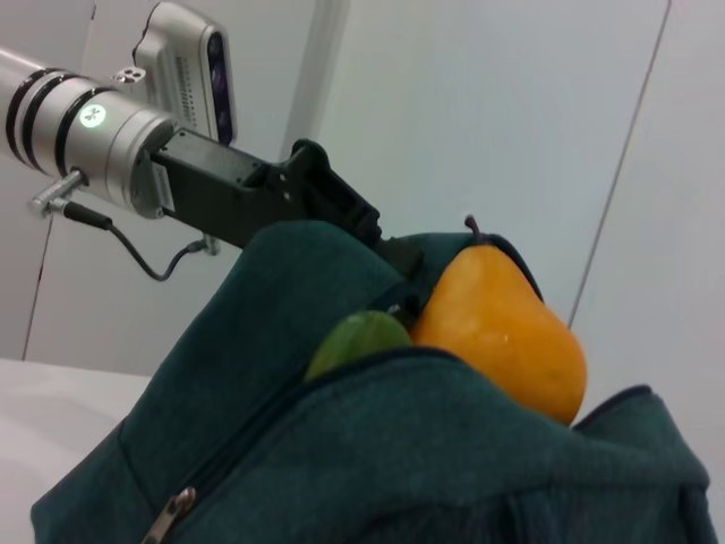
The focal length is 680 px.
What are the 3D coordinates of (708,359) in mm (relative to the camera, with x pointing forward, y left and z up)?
(476, -233, -58)

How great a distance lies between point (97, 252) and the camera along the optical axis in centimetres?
133.1

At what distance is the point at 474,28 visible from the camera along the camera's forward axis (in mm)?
786

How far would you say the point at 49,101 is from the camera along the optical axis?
380 mm

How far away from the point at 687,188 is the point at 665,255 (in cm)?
5.1

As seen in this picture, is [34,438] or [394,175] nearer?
[34,438]

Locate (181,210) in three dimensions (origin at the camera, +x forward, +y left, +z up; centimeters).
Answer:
(38.0, 10.4, 3.6)

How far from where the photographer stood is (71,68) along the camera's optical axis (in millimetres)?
1263

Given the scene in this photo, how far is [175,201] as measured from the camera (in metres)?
0.377

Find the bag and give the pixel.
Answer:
(431,453)

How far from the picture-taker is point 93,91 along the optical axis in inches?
15.16

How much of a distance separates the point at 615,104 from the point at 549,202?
100mm

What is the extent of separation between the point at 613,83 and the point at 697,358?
24.5 cm

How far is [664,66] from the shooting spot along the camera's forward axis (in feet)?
1.781

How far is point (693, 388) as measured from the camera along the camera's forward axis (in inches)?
19.03

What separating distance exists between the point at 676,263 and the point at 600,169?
0.115 metres
